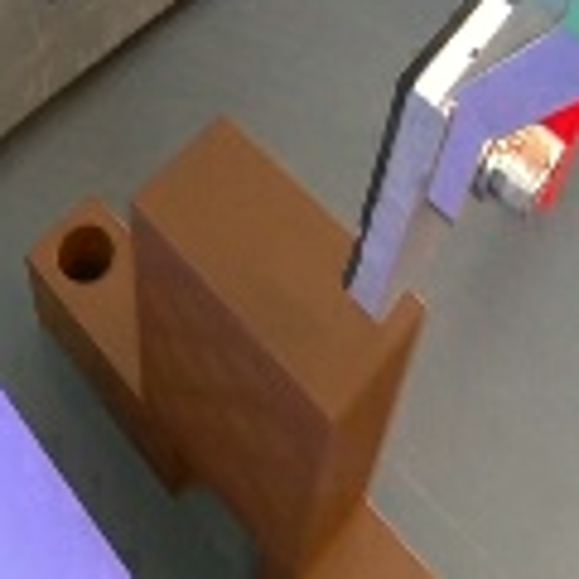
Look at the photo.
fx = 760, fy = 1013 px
dist the point at (330,316) to the point at (65,166) (centimetres) = 17.8
Euclidean the point at (127,248)–the point at (200,378) (centimetres) = 7.4
farther of the point at (12,383) and the point at (65,166) = point at (65,166)
distance from camera to the point at (412,393) (centimetres) = 27.0
camera-to-point at (330,316) distance (centimetres) = 15.8
measured distance the point at (455,123) to the point at (412,393) (centimetres) = 16.4
